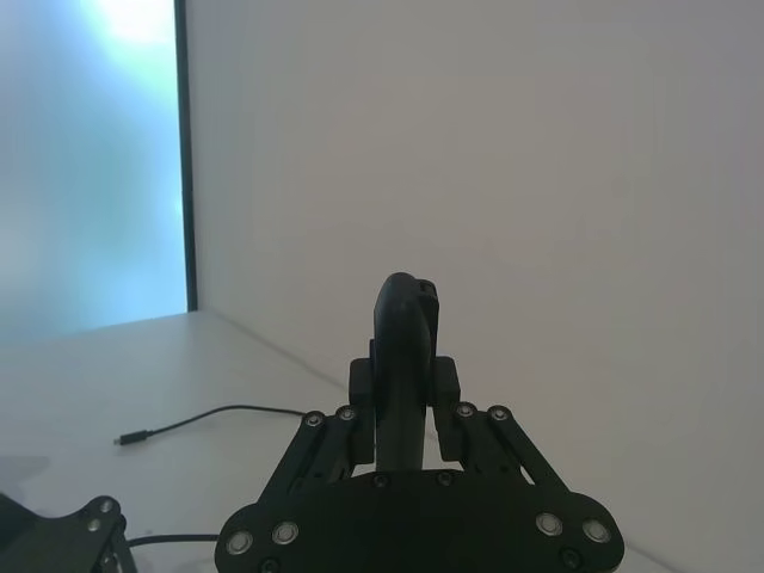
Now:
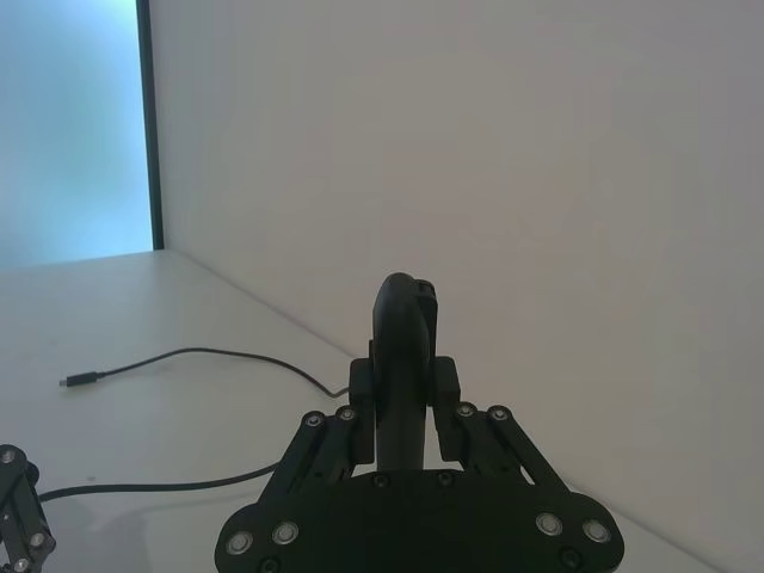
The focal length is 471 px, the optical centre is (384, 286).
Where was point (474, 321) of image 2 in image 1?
[498, 372]
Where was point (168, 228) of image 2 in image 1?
[202, 288]
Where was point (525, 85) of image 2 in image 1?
[533, 159]
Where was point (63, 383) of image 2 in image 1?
[117, 442]
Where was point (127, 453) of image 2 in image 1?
[180, 507]
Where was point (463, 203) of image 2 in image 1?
[483, 263]
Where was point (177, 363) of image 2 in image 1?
[218, 420]
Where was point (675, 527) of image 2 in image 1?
out of view
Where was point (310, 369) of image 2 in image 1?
hidden
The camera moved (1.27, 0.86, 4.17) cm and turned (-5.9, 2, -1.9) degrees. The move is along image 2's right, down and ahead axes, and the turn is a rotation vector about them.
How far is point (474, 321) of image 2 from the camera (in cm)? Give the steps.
Same point in image 1: (498, 372)
Lens distortion: small
With the camera's turn undone = (498, 372) rotated by (5.9, -2, 1.9) degrees = (477, 326)
Parallax in y = 326 − 321 = 5 px, too small to triangulate
Depth by eye ≈ 49.8 cm
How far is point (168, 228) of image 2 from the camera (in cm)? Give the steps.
Same point in image 1: (202, 288)
Lens distortion: small
With the camera's turn undone = (202, 288) rotated by (5.9, -2, 1.9) degrees = (183, 233)
Parallax in x = 183 − 168 = 15 px
Pixels from centre = 183 − 384 = -201 px
Depth = (focal length × move right − pixels from centre × move ahead) ÷ parallax = (471 × 1.27 − (-201) × 4.17) ÷ 15 = (598.17 − (-838.17)) ÷ 15 = 1436.34 ÷ 15 = 95.8 cm
